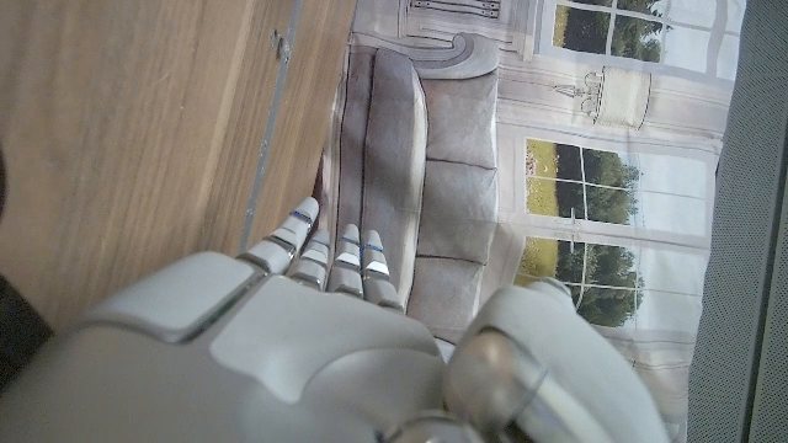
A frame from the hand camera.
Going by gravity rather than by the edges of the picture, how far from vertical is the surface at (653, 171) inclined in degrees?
5°
